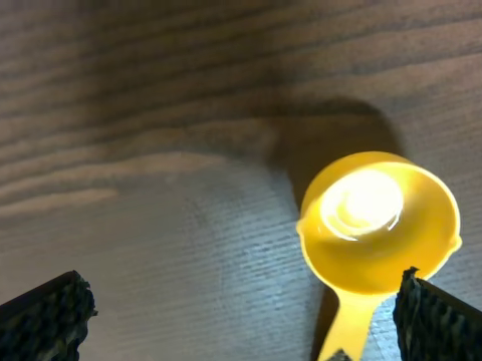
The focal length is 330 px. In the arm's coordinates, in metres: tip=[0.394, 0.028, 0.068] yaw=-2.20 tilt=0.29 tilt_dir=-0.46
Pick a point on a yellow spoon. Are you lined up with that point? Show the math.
Yellow spoon: pixel (379, 225)
Going straight down, the gripper lands at: (251, 221)
Error right in the image ≈ 0.063 m
Error up in the image ≈ 0.001 m
Image right, in the arm's axes = (cos(yaw), sin(yaw)) = (cos(-2.20), sin(-2.20)) = (-0.589, -0.808)
Image up, in the arm's axes = (-sin(yaw), cos(yaw)) = (0.808, -0.589)
Move = error right × image right + error up × image up = 0.063 × (-0.589, -0.808) + 0.001 × (0.808, -0.589) = (-0.036, -0.051) m
New position = tip + move = (0.394, 0.028) + (-0.036, -0.051) = (0.358, -0.023) m
Length of the move = √((-0.036)² + (-0.051)²) = 0.062 m
Lined up (within 0.02 m)? 0.062 ≥ 0.02, so no
